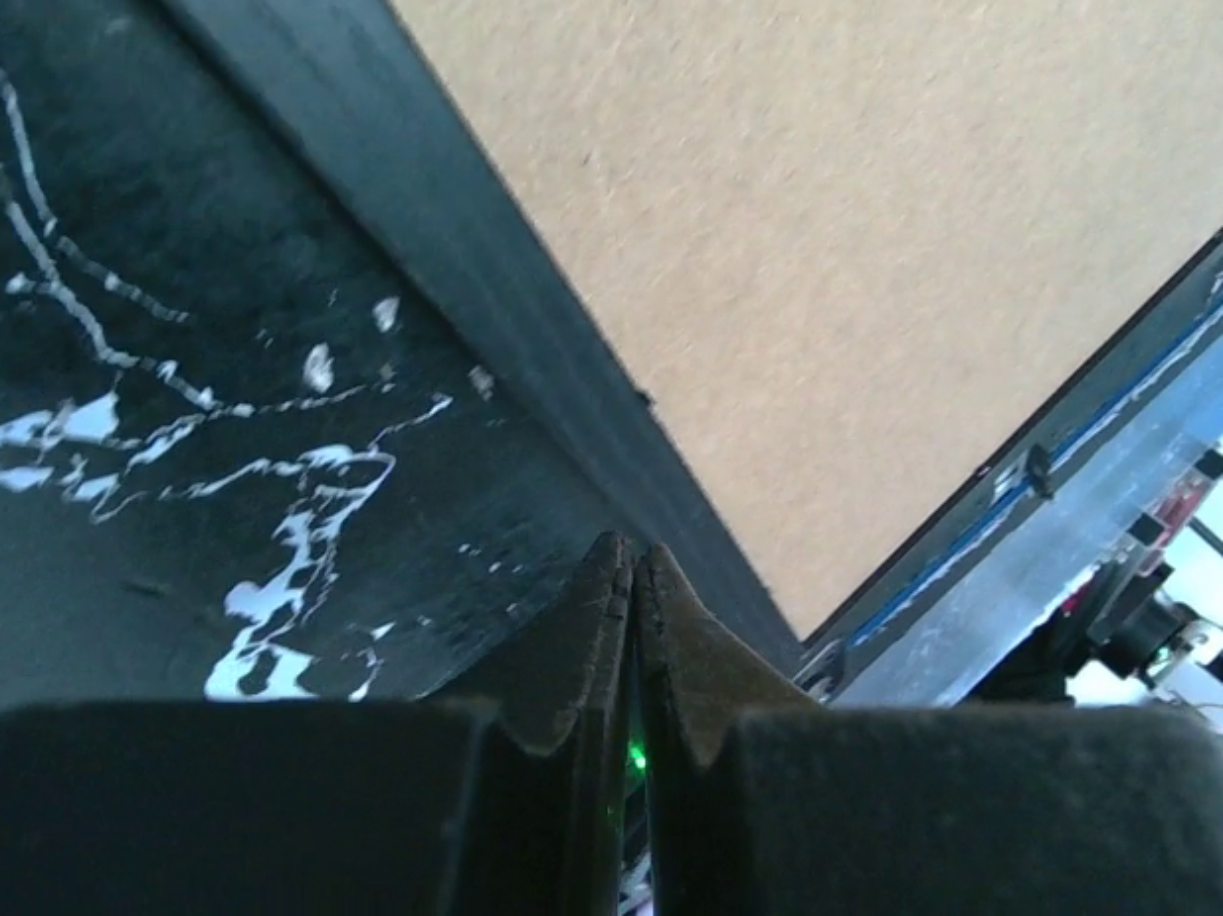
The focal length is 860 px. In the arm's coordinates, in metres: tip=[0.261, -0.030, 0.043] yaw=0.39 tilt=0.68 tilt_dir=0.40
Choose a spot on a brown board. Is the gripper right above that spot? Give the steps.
Brown board: pixel (867, 175)
Spot straight below the gripper: (546, 460)
Error right in the image ≈ 0.078 m
Error up in the image ≈ 0.032 m
Image right, in the arm's axes = (cos(yaw), sin(yaw)) = (cos(0.39), sin(0.39)) = (0.925, 0.380)
Image up, in the arm's axes = (-sin(yaw), cos(yaw)) = (-0.380, 0.925)
Move = error right * image right + error up * image up = 0.078 * (0.925, 0.380) + 0.032 * (-0.380, 0.925) = (0.060, 0.059) m
New position = tip + move = (0.261, -0.030) + (0.060, 0.059) = (0.321, 0.029) m
Length of the move = sqrt(0.060^2 + 0.059^2) = 0.084 m
Lined up (within 0.02 m)? 0.084 >= 0.02, so no
